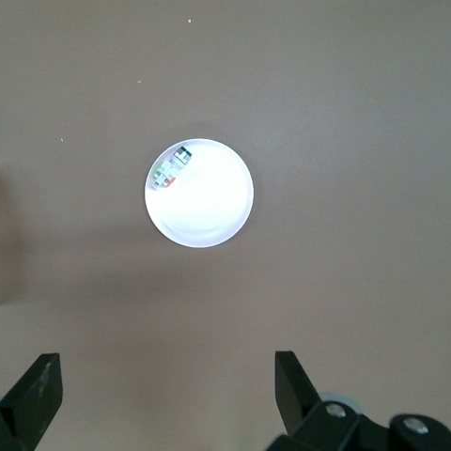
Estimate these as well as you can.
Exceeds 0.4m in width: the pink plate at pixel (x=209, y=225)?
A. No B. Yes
A
